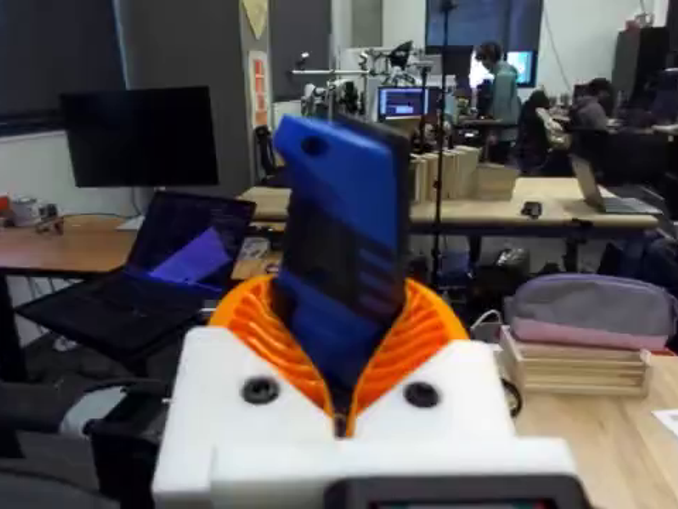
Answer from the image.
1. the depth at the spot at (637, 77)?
473 centimetres
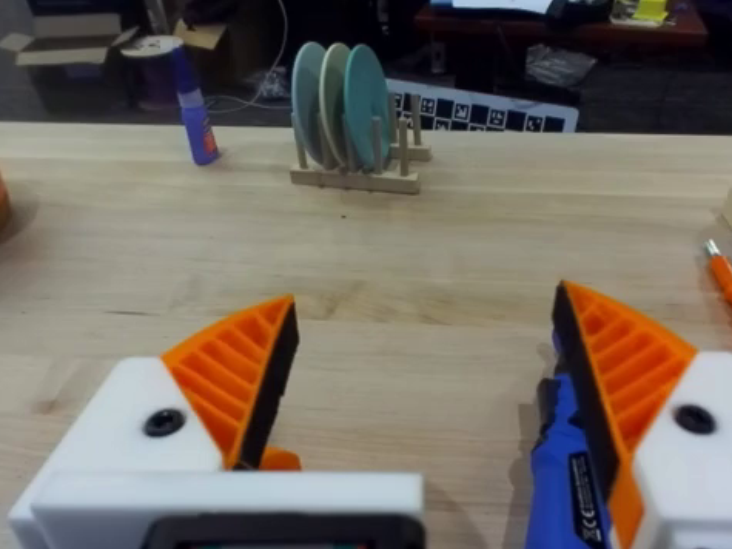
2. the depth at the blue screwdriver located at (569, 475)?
26 centimetres
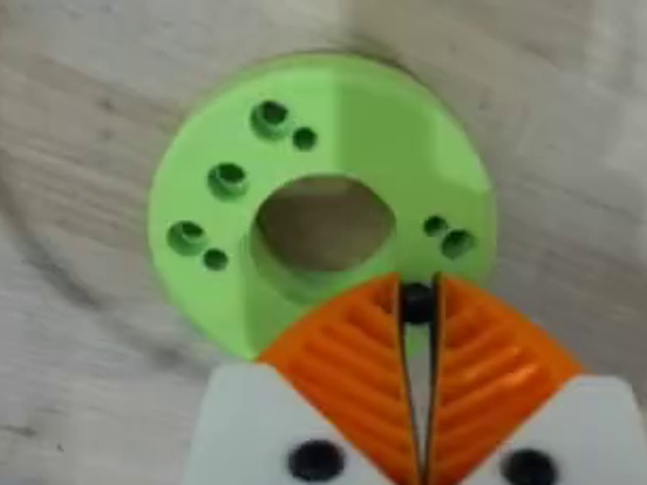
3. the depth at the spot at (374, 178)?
19 centimetres
